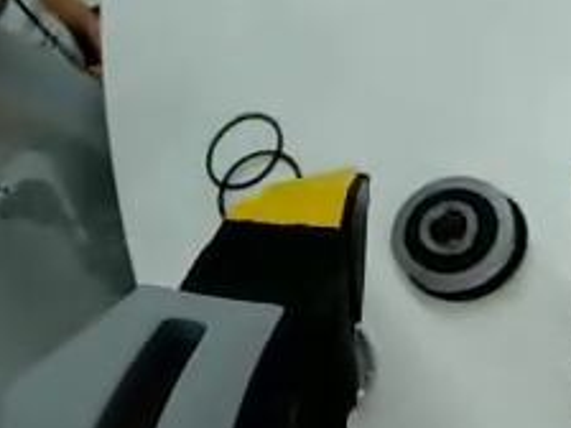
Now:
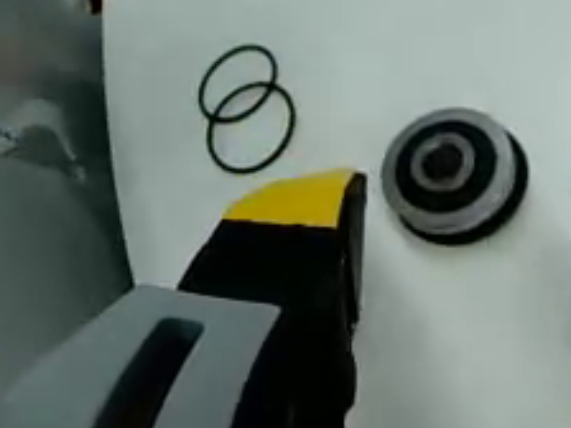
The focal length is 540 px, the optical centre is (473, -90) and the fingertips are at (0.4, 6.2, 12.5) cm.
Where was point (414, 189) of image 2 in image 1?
[422, 252]
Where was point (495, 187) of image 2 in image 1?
[498, 249]
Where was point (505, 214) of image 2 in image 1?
[507, 272]
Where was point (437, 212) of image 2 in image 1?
[444, 273]
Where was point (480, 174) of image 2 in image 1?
[483, 237]
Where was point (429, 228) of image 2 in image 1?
[437, 286]
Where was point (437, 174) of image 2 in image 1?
[443, 237]
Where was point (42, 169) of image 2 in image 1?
[44, 227]
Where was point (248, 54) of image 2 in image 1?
[253, 122]
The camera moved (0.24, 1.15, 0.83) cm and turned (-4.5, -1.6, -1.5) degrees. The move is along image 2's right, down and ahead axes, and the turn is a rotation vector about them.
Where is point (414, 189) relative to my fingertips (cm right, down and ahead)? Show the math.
Match in image 1: (422, 252)
Lens distortion: too large to triangulate
Estimated depth ≈ 14.0 cm
Right of the camera ≈ -1.7 cm
Down from the camera ≈ 8.1 cm
From the fingertips = (right, down, depth) - fingertips = (-1.7, 8.1, 14.0) - (0.4, 6.2, 12.5) = (-2.1, 1.9, 1.5) cm
Between the fingers? no
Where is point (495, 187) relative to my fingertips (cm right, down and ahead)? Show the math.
Match in image 1: (498, 249)
Lens distortion: too large to triangulate
Estimated depth ≈ 13.5 cm
Right of the camera ≈ 0.6 cm
Down from the camera ≈ 7.6 cm
From the fingertips = (right, down, depth) - fingertips = (0.6, 7.6, 13.5) - (0.4, 6.2, 12.5) = (0.2, 1.4, 1.0) cm
Between the fingers? maybe
